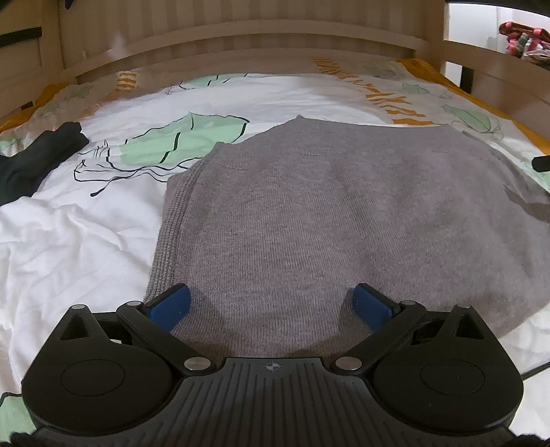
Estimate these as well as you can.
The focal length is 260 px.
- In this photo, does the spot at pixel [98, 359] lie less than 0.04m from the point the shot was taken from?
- No.
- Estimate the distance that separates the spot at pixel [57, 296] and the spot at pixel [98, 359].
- 0.151m.
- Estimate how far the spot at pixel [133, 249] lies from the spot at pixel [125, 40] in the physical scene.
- 1.246m.
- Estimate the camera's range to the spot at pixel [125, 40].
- 0.799m.
